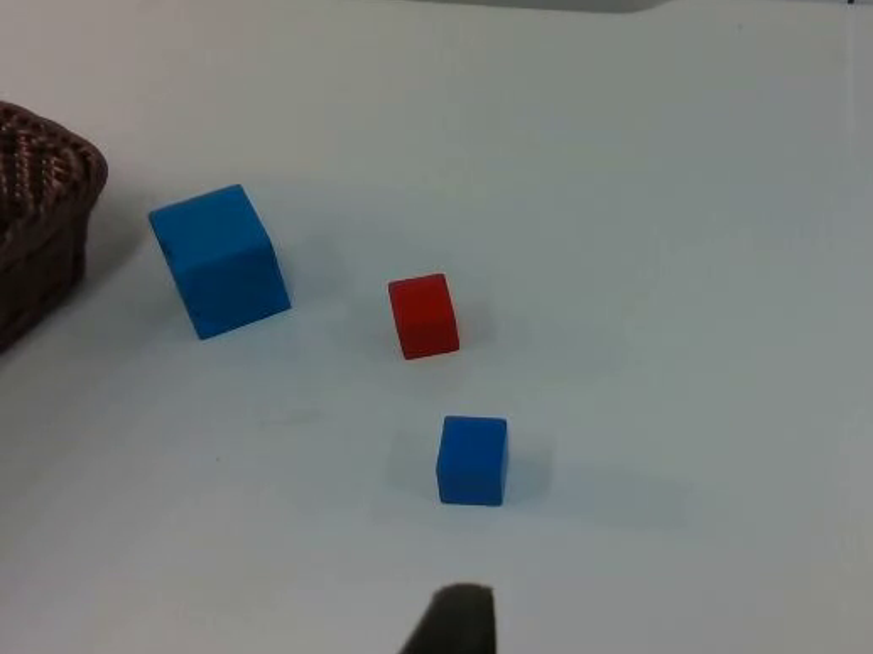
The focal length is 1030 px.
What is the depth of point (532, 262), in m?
0.561
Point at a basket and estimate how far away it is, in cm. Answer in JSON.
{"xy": [43, 220], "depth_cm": 48.6}
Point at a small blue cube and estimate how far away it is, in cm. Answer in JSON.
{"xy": [471, 457], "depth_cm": 44.4}
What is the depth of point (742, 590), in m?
0.428
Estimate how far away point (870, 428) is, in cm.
48.2
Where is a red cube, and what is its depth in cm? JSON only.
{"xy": [421, 313], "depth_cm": 50.1}
